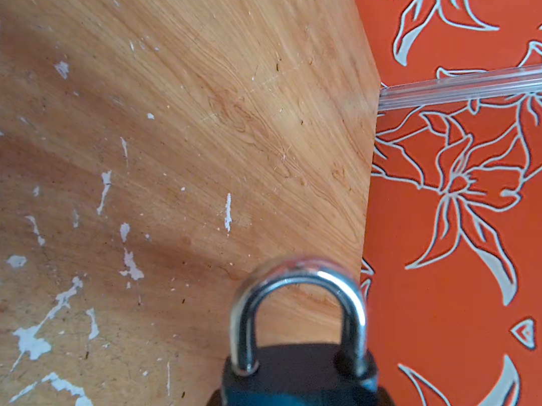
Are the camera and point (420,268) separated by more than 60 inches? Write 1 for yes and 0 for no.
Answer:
0
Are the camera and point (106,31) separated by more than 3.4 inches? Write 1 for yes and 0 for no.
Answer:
1
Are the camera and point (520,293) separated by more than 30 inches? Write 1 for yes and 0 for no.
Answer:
0
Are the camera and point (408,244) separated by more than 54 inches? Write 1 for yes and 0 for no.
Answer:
0
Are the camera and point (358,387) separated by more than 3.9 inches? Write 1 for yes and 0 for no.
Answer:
0
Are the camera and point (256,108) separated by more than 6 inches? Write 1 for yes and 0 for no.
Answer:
1
